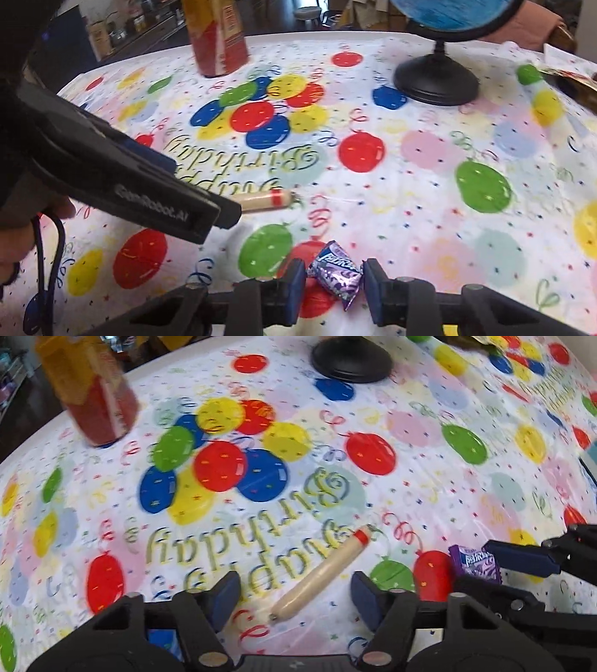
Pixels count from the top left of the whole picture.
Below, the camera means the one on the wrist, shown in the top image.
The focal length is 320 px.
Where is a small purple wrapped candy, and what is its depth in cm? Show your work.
Position in the image: (336, 276)
Endpoints: (317, 254), (359, 292)
Span in the image = √((359 - 317)² + (292 - 254)²) = 57 px
Physical span ≈ 2.7 cm
Distance = focal length × physical span / span in the image = 320 × 2.7 / 57 = 15.2 cm
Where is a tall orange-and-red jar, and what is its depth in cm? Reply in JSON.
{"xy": [216, 15], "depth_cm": 32.5}
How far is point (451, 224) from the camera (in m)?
0.197
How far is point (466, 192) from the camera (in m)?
0.214
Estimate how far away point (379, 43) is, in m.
0.404
